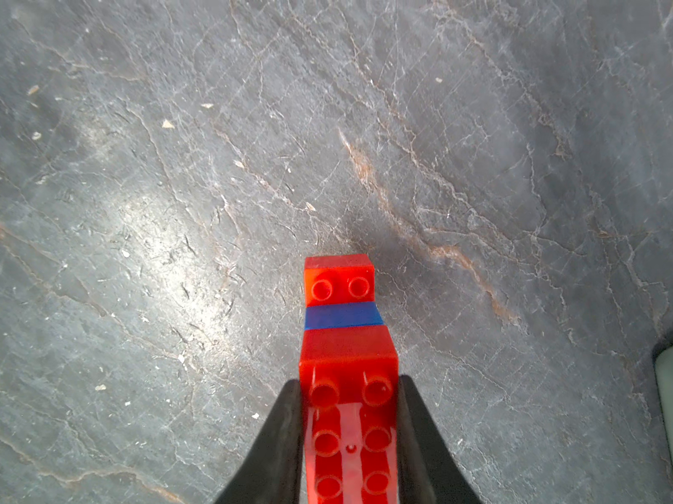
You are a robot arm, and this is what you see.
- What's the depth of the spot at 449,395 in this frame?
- 21.7 centimeters
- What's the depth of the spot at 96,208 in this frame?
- 16.7 centimeters
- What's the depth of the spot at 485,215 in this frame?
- 18.5 centimeters
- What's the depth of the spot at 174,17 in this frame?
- 14.7 centimeters
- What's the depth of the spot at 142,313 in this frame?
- 18.4 centimeters
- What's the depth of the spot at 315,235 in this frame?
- 18.0 centimeters
